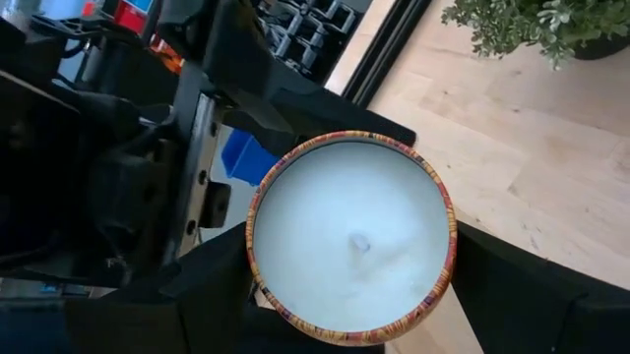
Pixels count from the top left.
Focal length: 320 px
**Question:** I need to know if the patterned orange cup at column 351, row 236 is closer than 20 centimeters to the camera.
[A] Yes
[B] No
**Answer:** [A]

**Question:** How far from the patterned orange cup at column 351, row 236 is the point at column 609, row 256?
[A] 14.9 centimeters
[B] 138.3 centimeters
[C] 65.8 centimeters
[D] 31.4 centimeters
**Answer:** [D]

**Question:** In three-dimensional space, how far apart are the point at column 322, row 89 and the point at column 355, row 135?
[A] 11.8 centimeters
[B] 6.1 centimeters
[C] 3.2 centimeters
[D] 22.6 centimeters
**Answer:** [C]

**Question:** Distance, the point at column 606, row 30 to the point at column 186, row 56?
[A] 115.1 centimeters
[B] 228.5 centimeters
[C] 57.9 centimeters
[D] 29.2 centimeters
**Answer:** [D]

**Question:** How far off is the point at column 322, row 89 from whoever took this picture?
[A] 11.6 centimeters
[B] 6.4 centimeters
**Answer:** [A]

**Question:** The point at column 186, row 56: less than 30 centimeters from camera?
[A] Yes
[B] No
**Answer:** [A]

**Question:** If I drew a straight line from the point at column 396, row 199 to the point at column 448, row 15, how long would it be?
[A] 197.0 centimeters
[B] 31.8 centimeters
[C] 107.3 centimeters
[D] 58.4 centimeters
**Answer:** [B]

